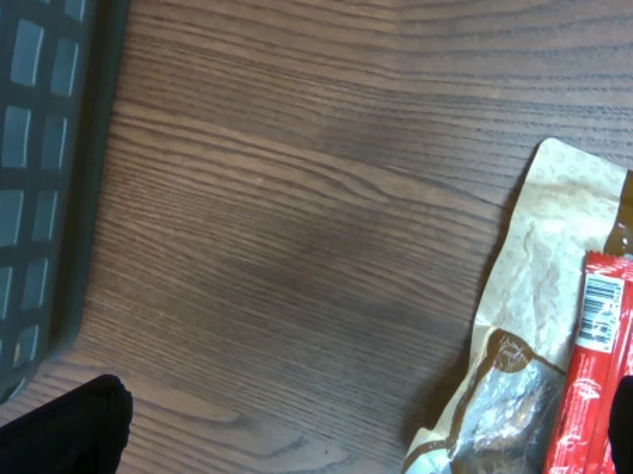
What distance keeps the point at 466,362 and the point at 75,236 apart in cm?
23.1

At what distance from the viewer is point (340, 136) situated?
0.251 meters

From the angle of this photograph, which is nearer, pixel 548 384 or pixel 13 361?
pixel 548 384

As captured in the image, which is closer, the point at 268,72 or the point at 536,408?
the point at 536,408

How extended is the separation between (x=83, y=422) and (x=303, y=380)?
0.624 feet

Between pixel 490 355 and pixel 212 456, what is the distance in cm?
18.1

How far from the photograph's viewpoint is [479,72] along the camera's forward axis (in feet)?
0.749

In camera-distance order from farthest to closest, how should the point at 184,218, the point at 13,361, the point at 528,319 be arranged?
the point at 184,218, the point at 13,361, the point at 528,319

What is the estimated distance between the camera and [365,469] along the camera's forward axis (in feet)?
0.852

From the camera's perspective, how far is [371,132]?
0.246 m

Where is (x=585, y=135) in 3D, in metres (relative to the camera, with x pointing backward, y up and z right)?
(-0.216, 0.051, 0.135)

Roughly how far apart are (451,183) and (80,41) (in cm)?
19.8

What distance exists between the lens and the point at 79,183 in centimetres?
26.6

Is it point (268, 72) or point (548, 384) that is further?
point (268, 72)

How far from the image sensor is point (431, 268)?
24.2 centimetres

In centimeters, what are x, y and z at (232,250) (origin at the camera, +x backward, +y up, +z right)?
(-27.3, -0.8, -4.8)

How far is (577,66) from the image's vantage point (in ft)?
0.707

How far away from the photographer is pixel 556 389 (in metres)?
0.209

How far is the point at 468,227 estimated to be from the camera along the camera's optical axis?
23.5 centimetres

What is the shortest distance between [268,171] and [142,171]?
0.080m

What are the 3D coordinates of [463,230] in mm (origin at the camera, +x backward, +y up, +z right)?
(-236, 3, 78)

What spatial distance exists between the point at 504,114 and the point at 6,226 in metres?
0.241

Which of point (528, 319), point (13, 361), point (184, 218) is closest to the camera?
point (528, 319)
